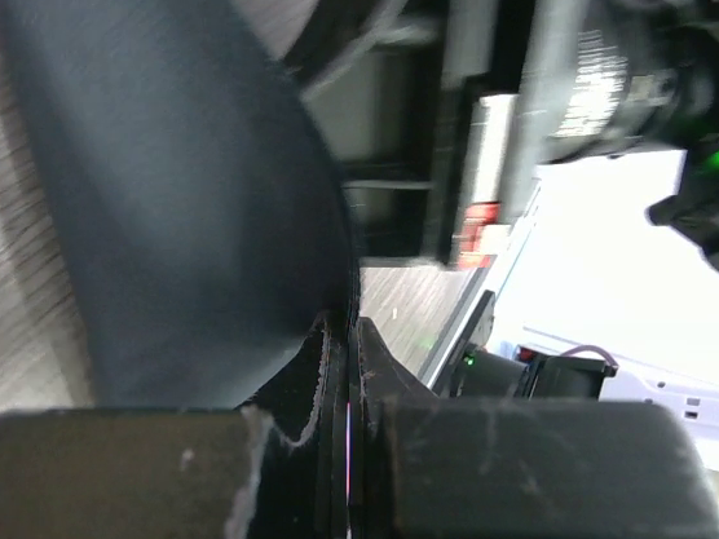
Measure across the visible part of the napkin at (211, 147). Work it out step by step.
Actual size ≈ 6.5 cm
Opposite edges: (45, 193), (310, 121)
Apparent size = √((310 − 45)² + (193 − 121)²) = 275 px
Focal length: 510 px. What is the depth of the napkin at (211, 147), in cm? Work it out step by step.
Distance from the camera = focal length × actual size ÷ apparent size = 510 × 6.5 ÷ 275 = 12.1 cm
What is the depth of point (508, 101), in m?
0.125
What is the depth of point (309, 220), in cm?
12.9
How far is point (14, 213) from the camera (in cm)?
11.5
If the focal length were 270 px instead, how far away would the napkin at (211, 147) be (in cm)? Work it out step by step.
Distance from the camera = focal length × actual size ÷ apparent size = 270 × 6.5 ÷ 275 = 6.4 cm
